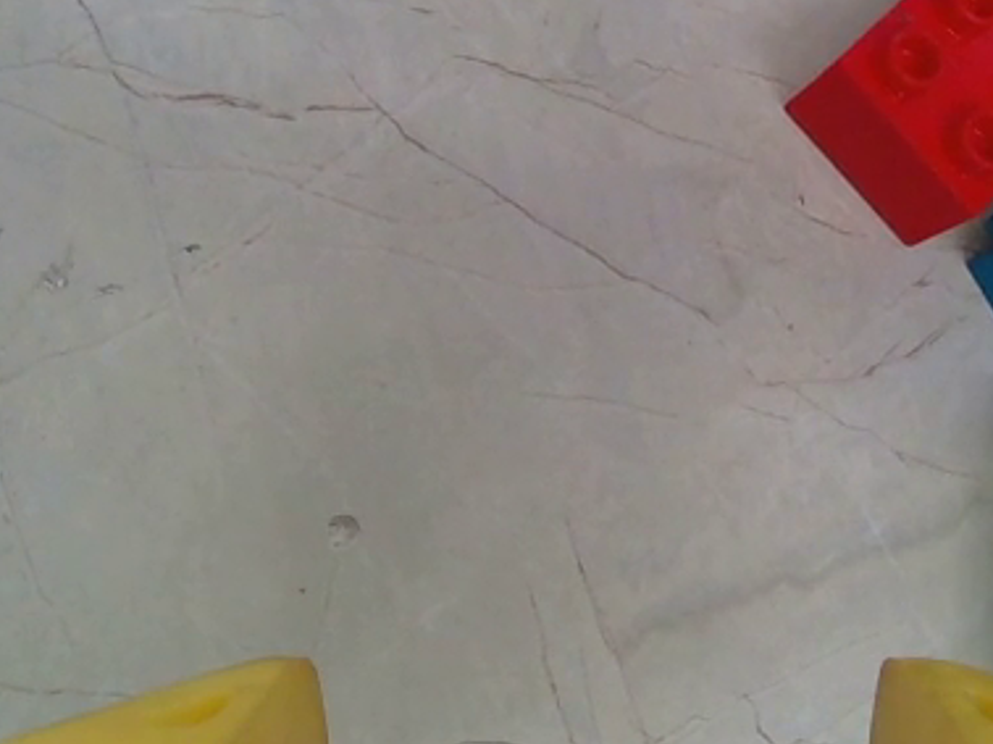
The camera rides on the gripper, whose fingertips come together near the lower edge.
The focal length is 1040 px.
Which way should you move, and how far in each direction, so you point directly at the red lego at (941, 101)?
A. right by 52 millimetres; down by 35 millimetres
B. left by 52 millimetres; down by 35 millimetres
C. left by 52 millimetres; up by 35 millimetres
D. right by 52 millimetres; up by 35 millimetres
D
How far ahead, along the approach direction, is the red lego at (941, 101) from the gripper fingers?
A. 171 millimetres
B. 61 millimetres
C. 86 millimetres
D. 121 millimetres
C
